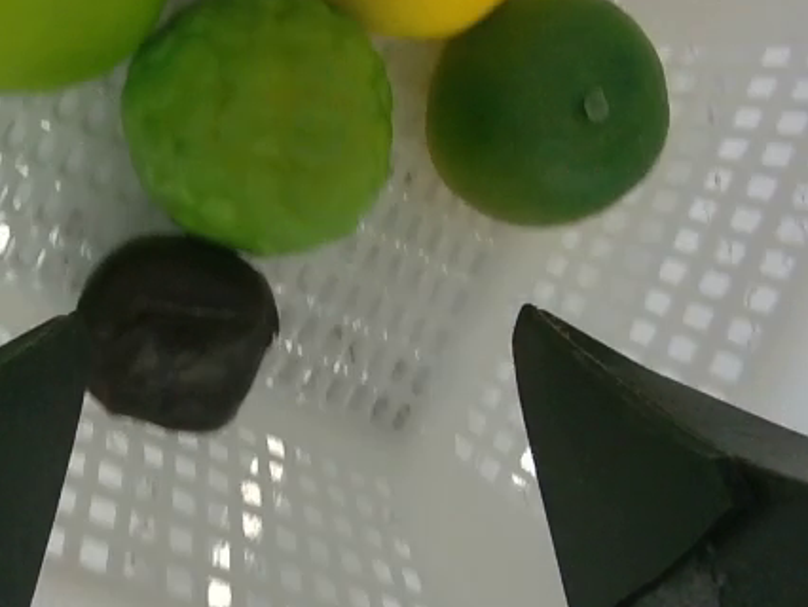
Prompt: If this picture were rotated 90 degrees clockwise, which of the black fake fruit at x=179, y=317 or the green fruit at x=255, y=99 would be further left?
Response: the black fake fruit

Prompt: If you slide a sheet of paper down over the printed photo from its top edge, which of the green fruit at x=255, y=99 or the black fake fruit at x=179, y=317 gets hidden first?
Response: the green fruit

